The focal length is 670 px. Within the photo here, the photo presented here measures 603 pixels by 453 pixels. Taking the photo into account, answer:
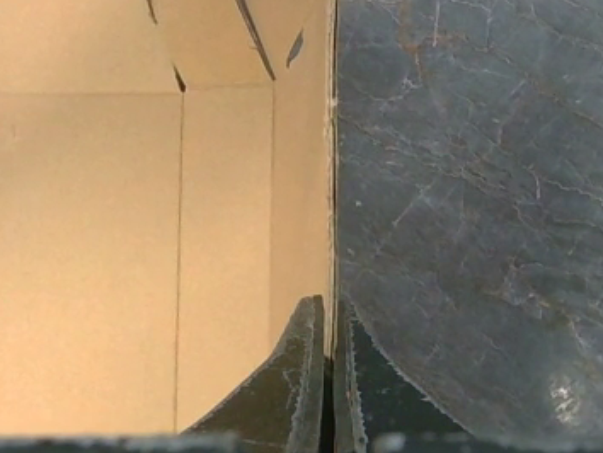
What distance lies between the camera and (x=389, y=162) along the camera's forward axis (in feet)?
1.151

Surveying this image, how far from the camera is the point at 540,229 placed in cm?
32.4

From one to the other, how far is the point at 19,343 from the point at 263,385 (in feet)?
1.063

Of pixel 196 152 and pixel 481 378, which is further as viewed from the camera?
pixel 196 152

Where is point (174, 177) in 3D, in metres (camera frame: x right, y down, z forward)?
(-0.067, -0.026, 0.359)

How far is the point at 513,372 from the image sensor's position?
324 mm

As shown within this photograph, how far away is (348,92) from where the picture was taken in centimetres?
36.0

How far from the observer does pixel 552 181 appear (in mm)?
323

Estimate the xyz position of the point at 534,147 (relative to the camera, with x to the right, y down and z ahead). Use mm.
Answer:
(117, -40, 327)

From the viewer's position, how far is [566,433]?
1.032 feet

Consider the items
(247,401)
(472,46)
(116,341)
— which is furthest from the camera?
(116,341)

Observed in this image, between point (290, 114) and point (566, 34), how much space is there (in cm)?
14.4

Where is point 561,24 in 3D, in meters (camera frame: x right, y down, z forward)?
(0.131, -0.102, 0.326)

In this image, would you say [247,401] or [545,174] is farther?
[545,174]

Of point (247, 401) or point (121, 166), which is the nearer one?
point (247, 401)

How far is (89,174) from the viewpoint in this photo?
374 millimetres

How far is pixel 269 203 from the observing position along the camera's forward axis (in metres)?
0.344

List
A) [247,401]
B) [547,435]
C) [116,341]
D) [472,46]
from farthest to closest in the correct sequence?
1. [116,341]
2. [472,46]
3. [547,435]
4. [247,401]

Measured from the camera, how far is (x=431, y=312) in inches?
13.34

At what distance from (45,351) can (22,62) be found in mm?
167

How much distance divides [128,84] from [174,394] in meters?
0.169

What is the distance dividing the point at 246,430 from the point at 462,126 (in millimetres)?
284

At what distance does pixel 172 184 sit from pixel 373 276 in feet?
0.385
